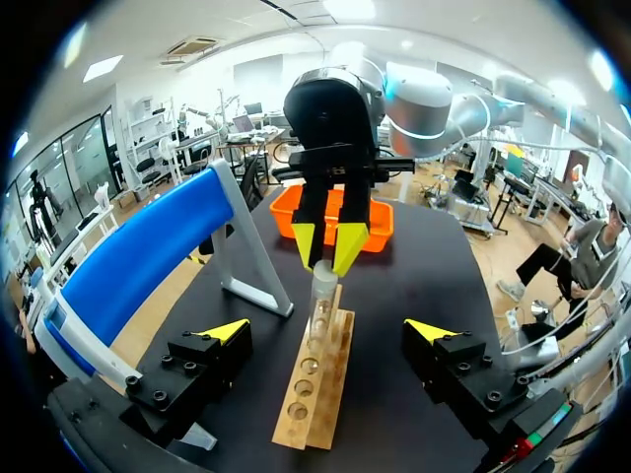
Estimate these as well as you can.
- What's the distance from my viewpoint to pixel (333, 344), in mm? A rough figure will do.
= 298
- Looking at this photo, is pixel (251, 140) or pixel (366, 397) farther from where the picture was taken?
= pixel (251, 140)
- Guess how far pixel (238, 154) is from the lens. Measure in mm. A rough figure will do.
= 2426
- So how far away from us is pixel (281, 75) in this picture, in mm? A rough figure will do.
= 3889
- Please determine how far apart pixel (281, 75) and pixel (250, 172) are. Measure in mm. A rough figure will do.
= 4989
